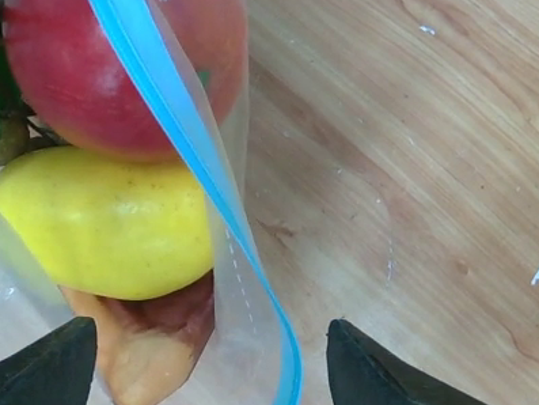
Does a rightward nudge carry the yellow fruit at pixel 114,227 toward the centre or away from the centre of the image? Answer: toward the centre
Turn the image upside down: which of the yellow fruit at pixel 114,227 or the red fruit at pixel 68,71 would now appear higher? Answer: the yellow fruit
